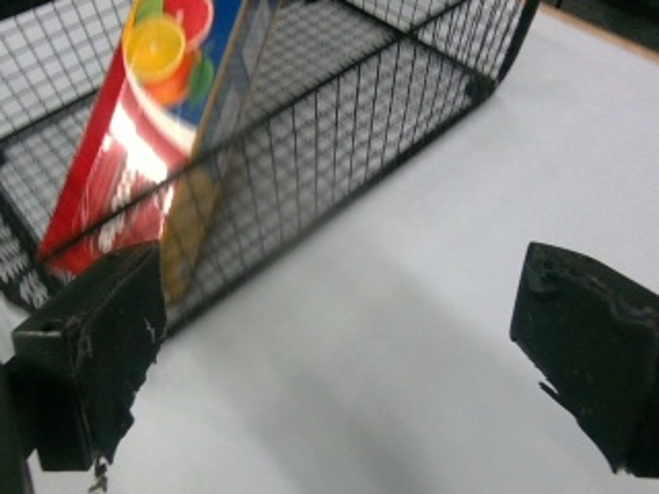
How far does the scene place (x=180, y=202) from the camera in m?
0.19

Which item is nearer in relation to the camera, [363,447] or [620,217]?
[363,447]

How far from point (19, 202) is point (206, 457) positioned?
200mm

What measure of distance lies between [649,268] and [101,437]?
0.947ft

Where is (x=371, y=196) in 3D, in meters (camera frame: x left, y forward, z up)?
(-0.026, 0.282, 0.031)

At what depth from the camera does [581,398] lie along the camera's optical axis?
77 millimetres

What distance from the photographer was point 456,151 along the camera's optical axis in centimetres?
30.6

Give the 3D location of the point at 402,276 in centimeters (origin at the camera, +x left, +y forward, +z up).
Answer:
(-4.0, 25.3, -1.7)

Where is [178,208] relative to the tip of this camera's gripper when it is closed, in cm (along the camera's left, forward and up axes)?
(6.5, 7.7, 2.3)

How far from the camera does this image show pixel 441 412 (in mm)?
214

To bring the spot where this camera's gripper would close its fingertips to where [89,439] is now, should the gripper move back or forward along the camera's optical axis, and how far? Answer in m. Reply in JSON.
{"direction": "back", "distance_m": 0.050}

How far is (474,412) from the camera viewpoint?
0.705 feet

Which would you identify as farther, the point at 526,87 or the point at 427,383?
the point at 526,87

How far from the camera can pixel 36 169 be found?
28.4 centimetres

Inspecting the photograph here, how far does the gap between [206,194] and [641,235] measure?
9.76 inches

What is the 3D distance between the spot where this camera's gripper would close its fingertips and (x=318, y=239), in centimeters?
15.2

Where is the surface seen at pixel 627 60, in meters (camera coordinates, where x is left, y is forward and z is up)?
(-0.229, 0.363, 0.144)

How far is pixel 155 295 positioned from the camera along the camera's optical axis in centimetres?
8.5

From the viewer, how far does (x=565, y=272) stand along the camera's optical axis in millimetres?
81

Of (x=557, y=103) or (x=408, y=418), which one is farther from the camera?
(x=557, y=103)

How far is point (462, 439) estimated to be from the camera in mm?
208

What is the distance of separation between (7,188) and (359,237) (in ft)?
0.75

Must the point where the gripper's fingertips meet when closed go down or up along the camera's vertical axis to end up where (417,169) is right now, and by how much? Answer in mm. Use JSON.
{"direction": "up", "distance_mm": 56}

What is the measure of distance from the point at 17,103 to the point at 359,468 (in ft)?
1.12
